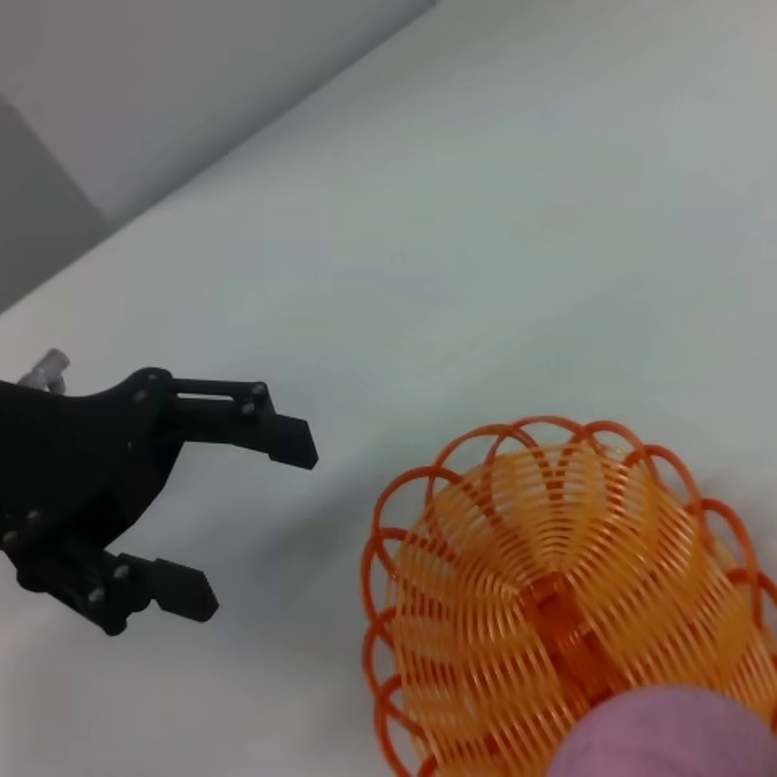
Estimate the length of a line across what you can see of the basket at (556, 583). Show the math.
Real size ≈ 12.7 cm
Edge pixels: (366, 614), (762, 573)
Apparent size = √((762 − 366)² + (614 − 573)²) = 398 px
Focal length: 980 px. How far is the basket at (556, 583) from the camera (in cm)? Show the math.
Distance from the camera = focal length × real size ÷ apparent size = 980 × 12.7 ÷ 398 = 31.3 cm
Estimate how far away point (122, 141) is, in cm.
72.1
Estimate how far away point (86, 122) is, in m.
0.704
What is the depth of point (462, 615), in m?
0.343
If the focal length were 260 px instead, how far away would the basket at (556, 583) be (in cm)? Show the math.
Distance from the camera = focal length × real size ÷ apparent size = 260 × 12.7 ÷ 398 = 8.3 cm
